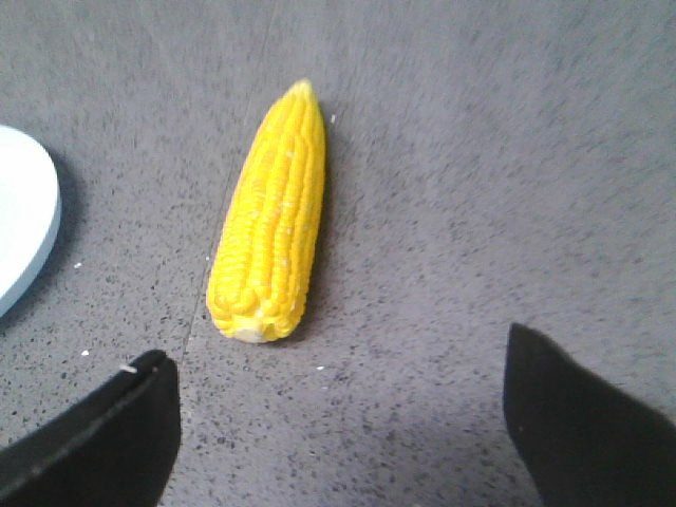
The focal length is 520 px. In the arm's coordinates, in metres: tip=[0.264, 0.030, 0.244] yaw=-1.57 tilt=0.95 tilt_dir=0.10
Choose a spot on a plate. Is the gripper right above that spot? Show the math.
Plate: at (29, 184)
Where the gripper would land: (390, 484)
Error right in the picture: about -0.221 m
Error up in the picture: about 0.183 m
Picture right, in the arm's axes = (cos(yaw), sin(yaw)) = (cos(-1.57), sin(-1.57)) = (0.001, -1.000)
Picture up, in the arm's axes = (-sin(yaw), cos(yaw)) = (1.000, 0.001)
Move = error right * picture right + error up * picture up = -0.221 * (0.001, -1.000) + 0.183 * (1.000, 0.001) = (0.183, 0.221) m
Target = tip + move = (0.264, 0.030) + (0.183, 0.221) = (0.447, 0.251) m
Distance to move = sqrt(0.183^2 + 0.221^2) = 0.287 m
Lined up (within 0.02 m)? 0.287 >= 0.02, so no
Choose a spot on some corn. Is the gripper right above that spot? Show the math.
Corn: at (259, 282)
Where the gripper would land: (390, 484)
Error right in the picture: about -0.051 m
Error up in the picture: about 0.078 m
Picture right, in the arm's axes = (cos(yaw), sin(yaw)) = (cos(-1.57), sin(-1.57)) = (0.001, -1.000)
Picture up, in the arm's axes = (-sin(yaw), cos(yaw)) = (1.000, 0.001)
Move = error right * picture right + error up * picture up = -0.051 * (0.001, -1.000) + 0.078 * (1.000, 0.001) = (0.078, 0.051) m
Target = tip + move = (0.264, 0.030) + (0.078, 0.051) = (0.342, 0.081) m
Distance to move = sqrt(0.078^2 + 0.051^2) = 0.093 m
Lined up (within 0.02 m)? 0.093 >= 0.02, so no
